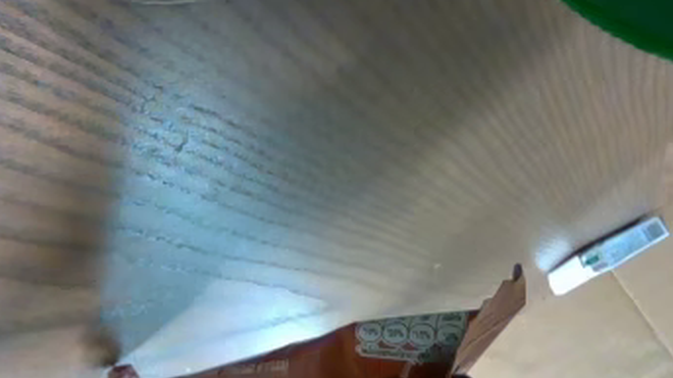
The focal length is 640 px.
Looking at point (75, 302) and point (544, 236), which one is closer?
point (75, 302)

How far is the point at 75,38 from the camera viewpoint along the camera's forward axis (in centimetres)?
9.3

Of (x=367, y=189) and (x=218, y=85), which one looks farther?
(x=367, y=189)

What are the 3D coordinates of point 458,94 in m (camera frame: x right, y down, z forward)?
(0.032, -0.025, 0.166)

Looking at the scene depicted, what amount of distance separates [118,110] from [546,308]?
0.804m

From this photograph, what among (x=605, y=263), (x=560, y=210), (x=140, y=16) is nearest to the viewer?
(x=140, y=16)

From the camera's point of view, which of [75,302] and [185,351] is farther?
[185,351]

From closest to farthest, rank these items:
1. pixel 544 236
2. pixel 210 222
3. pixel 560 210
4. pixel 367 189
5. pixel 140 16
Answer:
pixel 140 16 < pixel 210 222 < pixel 367 189 < pixel 560 210 < pixel 544 236

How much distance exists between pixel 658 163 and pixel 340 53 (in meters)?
0.350

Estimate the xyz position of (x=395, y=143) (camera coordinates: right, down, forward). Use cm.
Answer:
(1.6, -1.2, 17.3)

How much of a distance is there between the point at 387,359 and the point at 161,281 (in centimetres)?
9.3

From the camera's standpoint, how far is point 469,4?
131mm

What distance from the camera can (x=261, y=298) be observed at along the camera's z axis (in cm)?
23.4

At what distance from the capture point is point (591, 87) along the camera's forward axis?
0.209 metres

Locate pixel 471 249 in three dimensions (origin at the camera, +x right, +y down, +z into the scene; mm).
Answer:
(73, 33, 337)

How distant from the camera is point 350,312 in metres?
0.323

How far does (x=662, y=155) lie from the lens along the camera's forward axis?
1.255 ft

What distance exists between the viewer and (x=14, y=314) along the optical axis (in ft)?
0.513

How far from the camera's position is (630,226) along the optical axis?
596mm

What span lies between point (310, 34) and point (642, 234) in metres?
0.569

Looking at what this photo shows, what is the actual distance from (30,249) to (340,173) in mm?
74

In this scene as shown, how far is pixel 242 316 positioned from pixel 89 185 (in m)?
0.127

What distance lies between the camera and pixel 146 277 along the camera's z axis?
0.172 metres
